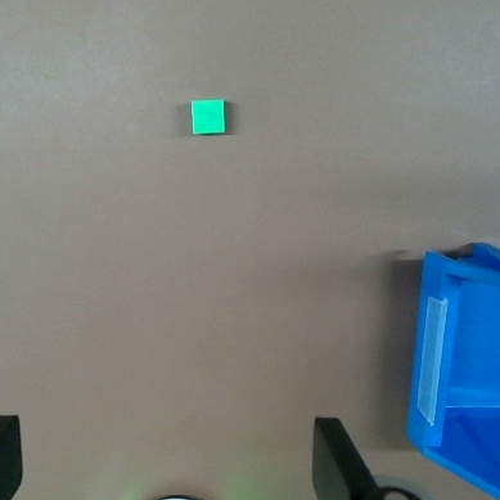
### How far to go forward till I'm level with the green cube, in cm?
Roughly 40.3 centimeters

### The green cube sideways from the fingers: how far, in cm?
Right: 1.8 centimeters

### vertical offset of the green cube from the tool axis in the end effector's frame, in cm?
Up: 18.7 centimeters

